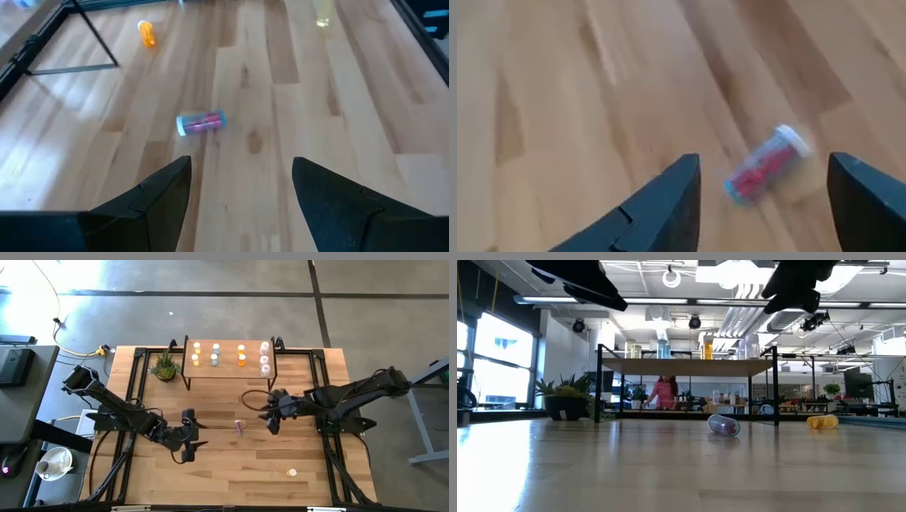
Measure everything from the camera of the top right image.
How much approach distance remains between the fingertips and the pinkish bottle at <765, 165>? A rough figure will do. approximately 6 inches
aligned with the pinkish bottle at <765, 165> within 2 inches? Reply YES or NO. NO
